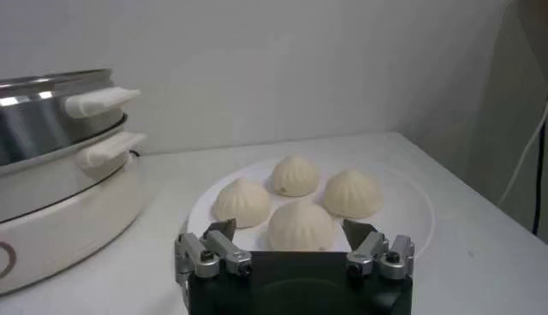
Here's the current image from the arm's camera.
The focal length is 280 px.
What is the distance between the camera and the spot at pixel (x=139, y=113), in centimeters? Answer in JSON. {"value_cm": 65.8}
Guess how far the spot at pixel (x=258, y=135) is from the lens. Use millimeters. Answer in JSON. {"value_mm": 683}
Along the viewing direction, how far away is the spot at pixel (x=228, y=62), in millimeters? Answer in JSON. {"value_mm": 612}
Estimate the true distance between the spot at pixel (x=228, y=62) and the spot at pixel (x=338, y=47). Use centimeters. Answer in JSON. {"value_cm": 24.2}
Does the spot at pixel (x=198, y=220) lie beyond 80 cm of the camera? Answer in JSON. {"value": false}
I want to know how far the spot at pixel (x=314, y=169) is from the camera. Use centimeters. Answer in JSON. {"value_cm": 45.2}
